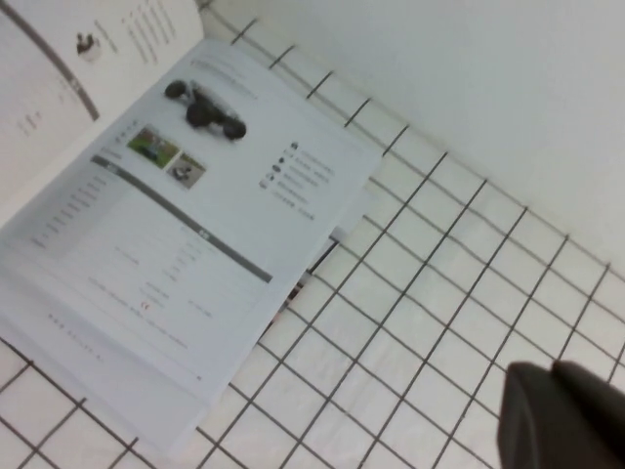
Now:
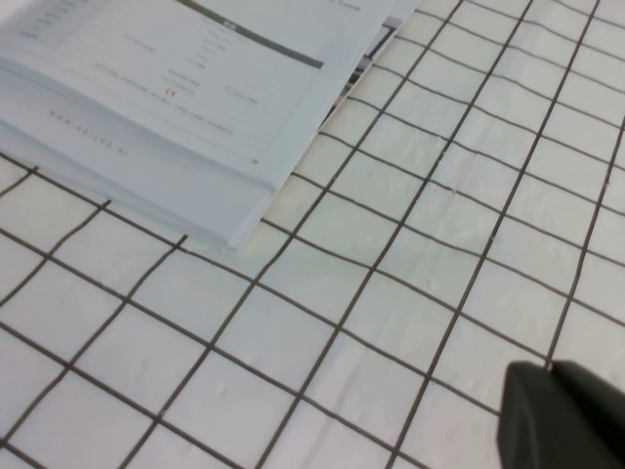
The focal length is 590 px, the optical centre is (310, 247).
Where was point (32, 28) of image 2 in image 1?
[44, 232]
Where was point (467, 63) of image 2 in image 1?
[389, 280]
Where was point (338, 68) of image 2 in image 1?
[282, 284]
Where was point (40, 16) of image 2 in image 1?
[51, 218]
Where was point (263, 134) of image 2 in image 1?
[210, 348]
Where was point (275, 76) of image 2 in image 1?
[231, 288]
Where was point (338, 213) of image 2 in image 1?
[255, 425]
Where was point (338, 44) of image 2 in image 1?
[288, 256]
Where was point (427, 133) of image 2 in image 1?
[339, 351]
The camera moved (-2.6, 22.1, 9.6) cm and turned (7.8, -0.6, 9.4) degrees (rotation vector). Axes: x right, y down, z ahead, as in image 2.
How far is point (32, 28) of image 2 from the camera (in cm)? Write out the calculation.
Match in image 1: (44, 232)
Lens distortion: small
Corrected for the turn = (44, 232) rotated by (-7.8, 0.6, -9.4) degrees = (56, 356)
Parallax in y = 356 − 28 = 328 px
Pixels from centre = 356 − 247 = 109 px
Depth = (focal length × move down − pixels from centre × move ahead) ÷ parallax = (590 × 22.1 − 109 × 9.6) ÷ 328 = (13039 − 1046.4) ÷ 328 = 11992.6 ÷ 328 = 36.6 cm
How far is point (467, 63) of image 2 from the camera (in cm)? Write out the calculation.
Match in image 1: (389, 280)
Lens distortion: small
Corrected for the turn = (389, 280) rotated by (-7.8, 0.6, -9.4) degrees = (408, 347)
Parallax in y = 347 − 63 = 284 px
Pixels from centre = 347 − 247 = 100 px
Depth = (focal length × move down − pixels from centre × move ahead) ÷ parallax = (590 × 22.1 − 100 × 9.6) ÷ 284 = (13039 − 960) ÷ 284 = 12079 ÷ 284 = 42.5 cm
